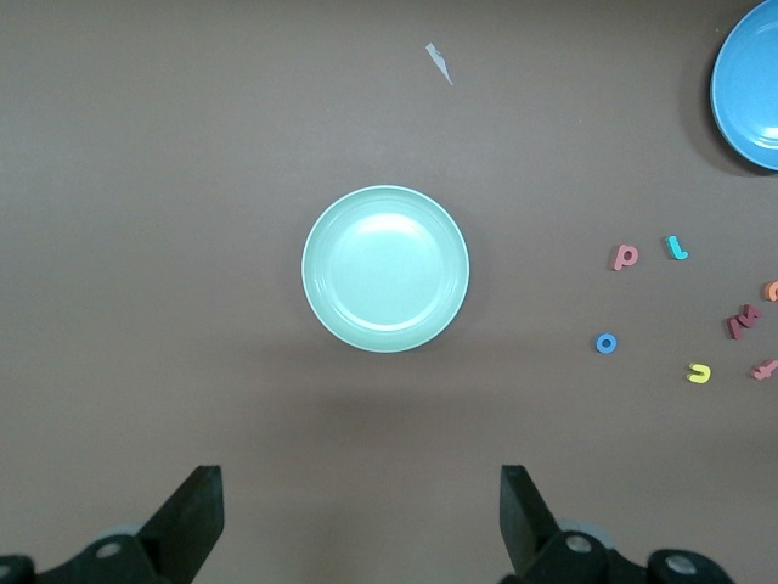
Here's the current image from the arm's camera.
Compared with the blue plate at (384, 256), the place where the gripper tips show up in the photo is lower.
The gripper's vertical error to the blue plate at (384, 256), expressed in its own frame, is 76 millimetres up.
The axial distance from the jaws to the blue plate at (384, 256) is 417 millimetres.
